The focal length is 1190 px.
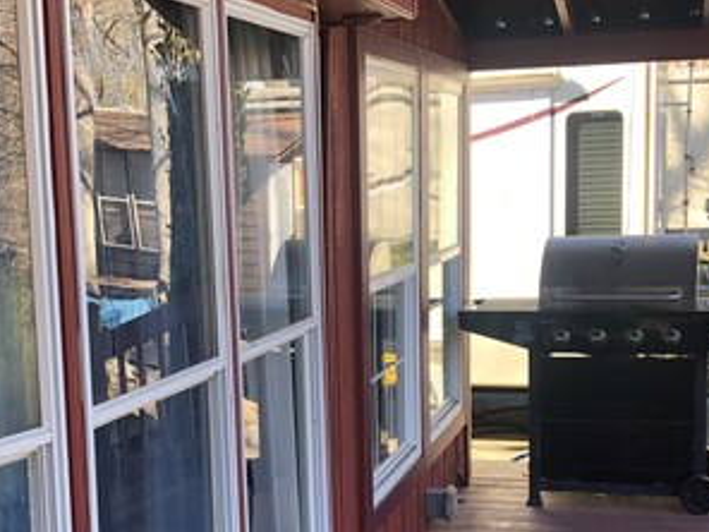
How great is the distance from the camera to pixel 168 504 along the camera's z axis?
229 cm

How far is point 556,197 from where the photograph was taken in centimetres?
968

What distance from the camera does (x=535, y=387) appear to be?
5.48 m

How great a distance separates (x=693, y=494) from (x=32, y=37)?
172 inches

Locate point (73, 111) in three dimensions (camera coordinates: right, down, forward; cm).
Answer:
(-43, -24, 185)

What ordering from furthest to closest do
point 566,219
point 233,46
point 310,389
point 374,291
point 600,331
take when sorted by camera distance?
point 566,219
point 600,331
point 374,291
point 310,389
point 233,46

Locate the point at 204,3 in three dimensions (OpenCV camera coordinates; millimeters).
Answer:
(-294, -510, 2380)

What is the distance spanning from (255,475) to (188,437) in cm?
47

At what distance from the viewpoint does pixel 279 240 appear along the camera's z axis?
116 inches

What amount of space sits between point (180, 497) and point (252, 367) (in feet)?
1.59

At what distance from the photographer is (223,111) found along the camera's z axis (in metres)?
2.46

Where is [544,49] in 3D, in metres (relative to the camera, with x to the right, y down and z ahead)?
(0.89, -1.01, 5.74)

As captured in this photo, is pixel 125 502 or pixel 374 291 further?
pixel 374 291

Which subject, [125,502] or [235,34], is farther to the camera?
[235,34]

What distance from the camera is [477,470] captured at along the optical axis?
6.34m

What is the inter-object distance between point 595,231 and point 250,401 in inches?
343

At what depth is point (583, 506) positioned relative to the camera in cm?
556

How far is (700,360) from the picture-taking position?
5.24 metres

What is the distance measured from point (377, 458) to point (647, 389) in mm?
1628

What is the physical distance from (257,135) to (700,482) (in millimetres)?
3359

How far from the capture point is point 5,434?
1.69 m

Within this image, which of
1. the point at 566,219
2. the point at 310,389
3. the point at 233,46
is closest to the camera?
the point at 233,46

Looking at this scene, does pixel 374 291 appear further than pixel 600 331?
No
